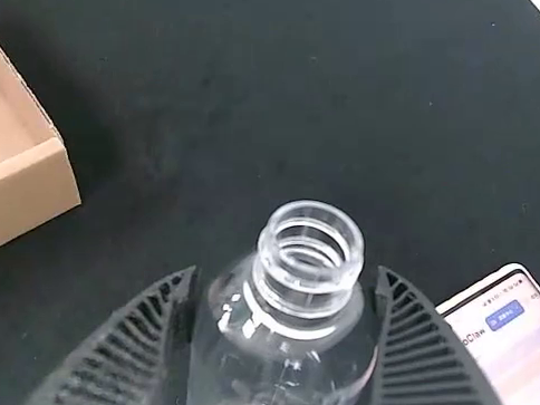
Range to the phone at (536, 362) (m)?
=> 0.247m
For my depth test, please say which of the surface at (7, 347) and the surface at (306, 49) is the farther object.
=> the surface at (306, 49)
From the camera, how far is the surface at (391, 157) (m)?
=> 0.284m
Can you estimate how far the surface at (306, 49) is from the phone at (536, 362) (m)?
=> 0.208m
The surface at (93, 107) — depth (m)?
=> 0.270m
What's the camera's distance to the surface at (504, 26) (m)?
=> 0.340m
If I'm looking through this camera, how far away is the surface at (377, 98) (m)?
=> 0.299m
